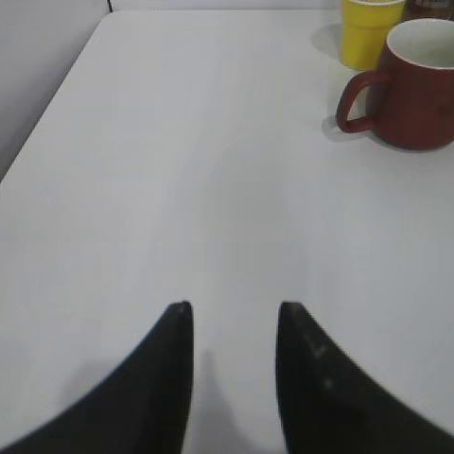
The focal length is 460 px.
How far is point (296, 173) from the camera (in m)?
0.40
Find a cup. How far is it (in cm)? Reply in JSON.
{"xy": [425, 84], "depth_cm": 36.4}
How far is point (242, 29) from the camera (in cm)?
57.3
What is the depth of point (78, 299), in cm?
32.7
